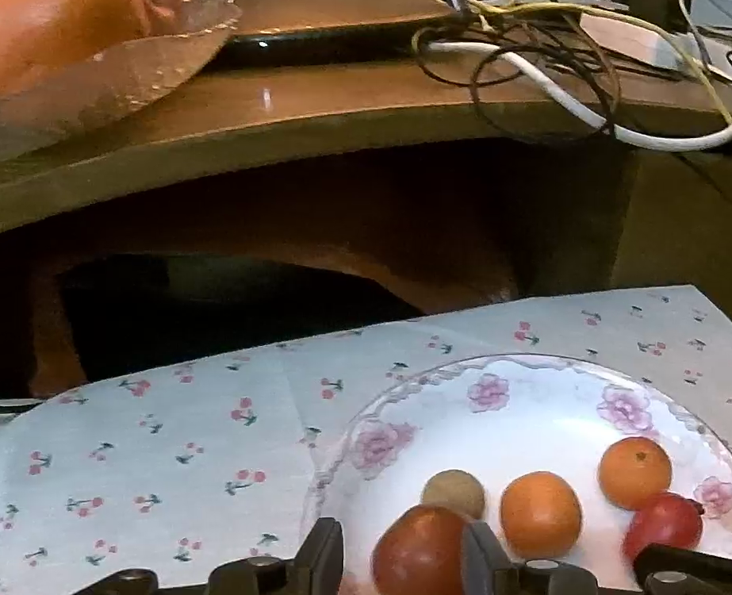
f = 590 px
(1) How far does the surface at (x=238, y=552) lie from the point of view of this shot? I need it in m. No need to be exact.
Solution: 0.22 metres
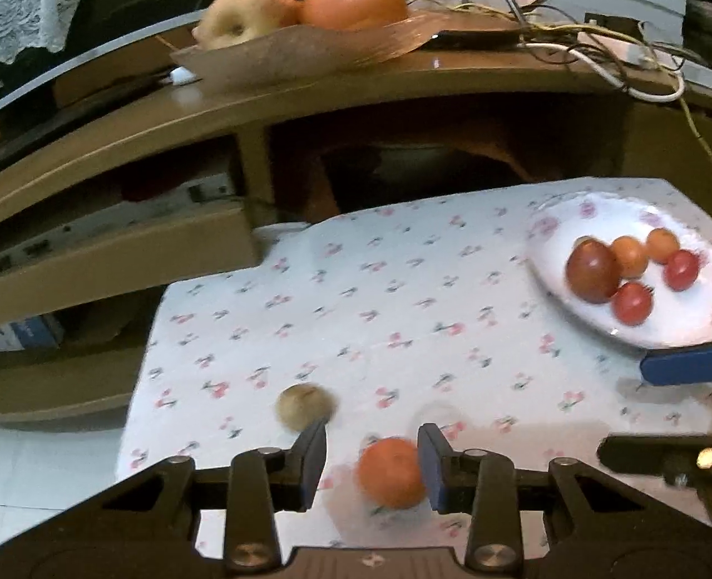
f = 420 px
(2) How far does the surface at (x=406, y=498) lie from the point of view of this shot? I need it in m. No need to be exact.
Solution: 0.17 metres
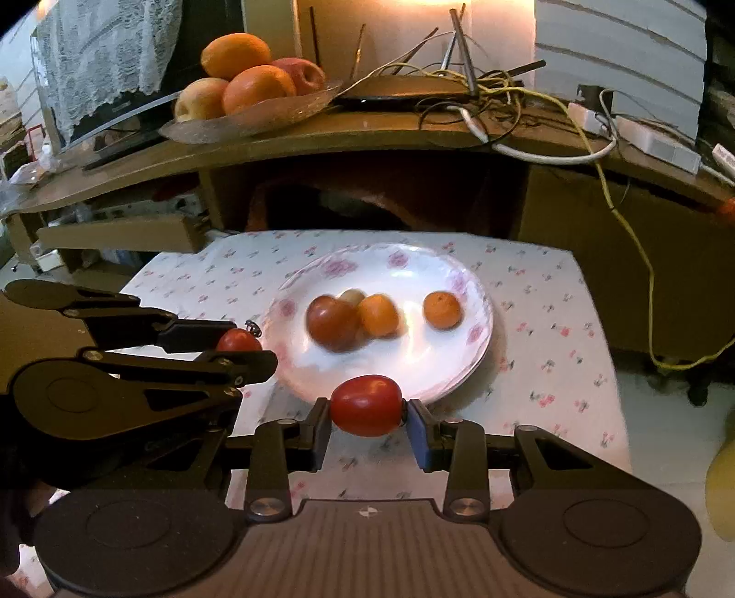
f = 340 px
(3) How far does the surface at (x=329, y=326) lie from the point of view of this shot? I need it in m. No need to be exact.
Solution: 0.25 metres
